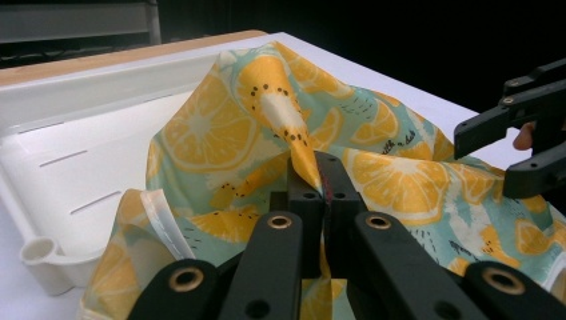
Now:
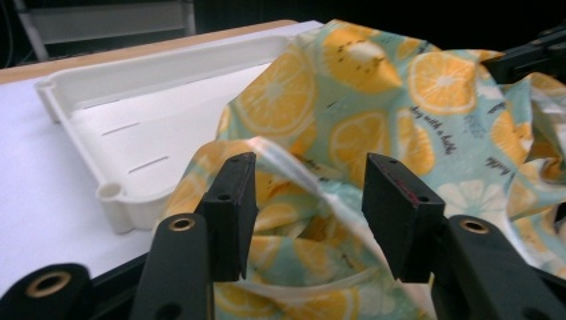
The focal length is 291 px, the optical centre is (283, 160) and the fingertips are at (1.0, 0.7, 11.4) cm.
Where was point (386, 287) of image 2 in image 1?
out of view
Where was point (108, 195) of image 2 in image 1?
[36, 255]
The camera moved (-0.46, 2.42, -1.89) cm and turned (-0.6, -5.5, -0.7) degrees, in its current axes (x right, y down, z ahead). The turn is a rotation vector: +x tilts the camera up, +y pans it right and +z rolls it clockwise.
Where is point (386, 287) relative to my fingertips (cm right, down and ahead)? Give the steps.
In image 1: out of view, so can't triangulate
Estimated depth ≈ 12.9 cm
Right of the camera = (x − centre x) × depth ÷ focal length = (386 − 283) × 12.9 ÷ 291 = 4.6 cm
Down from the camera = (y − centre y) × depth ÷ focal length = (287 − 160) × 12.9 ÷ 291 = 5.6 cm
Offset = (right, down, depth) − fingertips = (4.6, 5.6, 12.9) − (1.0, 0.7, 11.4) = (3.6, 4.9, 1.5) cm
Is that point where the fingertips would close? no
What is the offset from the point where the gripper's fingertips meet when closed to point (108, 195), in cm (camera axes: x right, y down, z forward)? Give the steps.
In image 1: (36, 255)
Lens distortion: small
Corrected for the turn = (36, 255) rotated by (0.6, 5.5, 0.7) degrees = (80, 242)
Shift in y = 242 − 195 = 47 px
Pixels from centre = 242 − 160 = 82 px
Depth = (focal length × move down − pixels from centre × move ahead) ÷ shift = (291 × 2.42 − 82 × (-1.89)) ÷ 47 = (704.22 − (-154.98)) ÷ 47 = 859.2 ÷ 47 = 18.3 cm
Right of the camera = (x − centre x) × depth ÷ focal length = (108 − 283) × 18.3 ÷ 291 = -11.0 cm
Down from the camera = (y − centre y) × depth ÷ focal length = (195 − 160) × 18.3 ÷ 291 = 2.2 cm
Offset = (right, down, depth) − fingertips = (-11.0, 2.2, 18.3) − (1.0, 0.7, 11.4) = (-12.0, 1.5, 6.9) cm
Is that point where the fingertips would close? no
